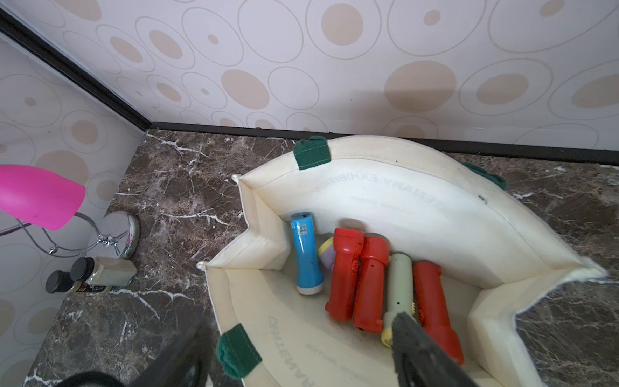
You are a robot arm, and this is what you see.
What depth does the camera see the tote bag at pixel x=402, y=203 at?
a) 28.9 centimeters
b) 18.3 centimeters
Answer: a) 28.9 centimeters
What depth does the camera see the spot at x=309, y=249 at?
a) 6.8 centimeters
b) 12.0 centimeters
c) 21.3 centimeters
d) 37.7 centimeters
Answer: d) 37.7 centimeters
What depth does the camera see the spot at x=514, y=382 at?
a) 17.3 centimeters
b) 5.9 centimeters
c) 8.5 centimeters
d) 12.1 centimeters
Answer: a) 17.3 centimeters
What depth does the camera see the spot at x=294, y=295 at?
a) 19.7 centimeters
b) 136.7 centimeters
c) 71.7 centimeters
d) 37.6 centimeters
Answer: d) 37.6 centimeters
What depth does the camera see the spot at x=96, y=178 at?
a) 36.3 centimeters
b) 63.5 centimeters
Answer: b) 63.5 centimeters
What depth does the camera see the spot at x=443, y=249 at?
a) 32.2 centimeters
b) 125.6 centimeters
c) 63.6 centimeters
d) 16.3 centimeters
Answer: a) 32.2 centimeters
